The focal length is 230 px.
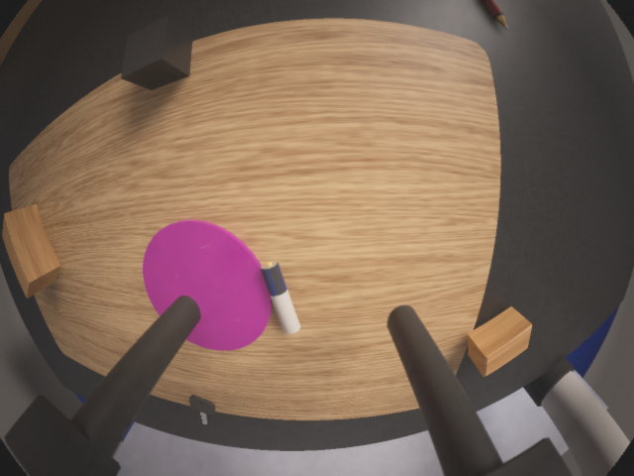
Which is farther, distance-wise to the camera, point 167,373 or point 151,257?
point 167,373

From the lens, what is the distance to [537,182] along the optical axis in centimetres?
11.2

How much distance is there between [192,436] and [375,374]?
0.915ft

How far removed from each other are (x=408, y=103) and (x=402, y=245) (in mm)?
79

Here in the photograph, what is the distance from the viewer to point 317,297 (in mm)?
134

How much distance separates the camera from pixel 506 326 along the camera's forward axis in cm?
12.5

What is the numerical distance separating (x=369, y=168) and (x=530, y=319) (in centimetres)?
21.2

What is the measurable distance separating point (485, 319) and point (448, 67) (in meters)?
0.179

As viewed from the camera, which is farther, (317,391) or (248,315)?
(317,391)

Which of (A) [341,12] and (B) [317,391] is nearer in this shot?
(A) [341,12]

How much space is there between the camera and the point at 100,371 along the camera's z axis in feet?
0.581

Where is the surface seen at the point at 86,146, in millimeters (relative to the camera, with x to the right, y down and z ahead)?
(-176, -70, 105)

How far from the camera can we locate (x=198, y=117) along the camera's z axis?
0.345 feet

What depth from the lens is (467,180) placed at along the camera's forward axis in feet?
0.373

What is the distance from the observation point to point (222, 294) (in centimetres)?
13.0

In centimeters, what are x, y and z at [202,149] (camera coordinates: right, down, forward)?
(-6.2, -4.8, 11.0)

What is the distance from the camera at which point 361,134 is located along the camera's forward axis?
0.356 ft
